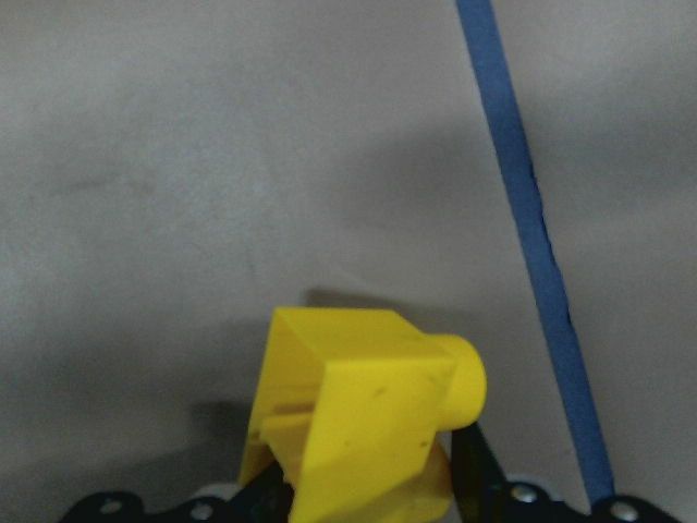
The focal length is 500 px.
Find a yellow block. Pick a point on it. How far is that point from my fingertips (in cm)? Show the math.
Where the fingertips would meet: pixel (390, 444), depth ≈ 16.0 cm
Yellow block: pixel (359, 420), depth ≈ 12.2 cm
Ahead = object depth - fingertip depth = 12.2 - 16.0 = -3.8 cm
Right of the fingertips ≈ -1.0 cm
Down from the fingertips ≈ -2.0 cm
Straight-line distance = √(ahead² + right² + down²) = √((-3.8)² + (-1.0)² + (-2.0)²) = 4.4 cm
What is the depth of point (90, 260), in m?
0.152
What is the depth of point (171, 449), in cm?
16.3
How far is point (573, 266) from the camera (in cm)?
16.2
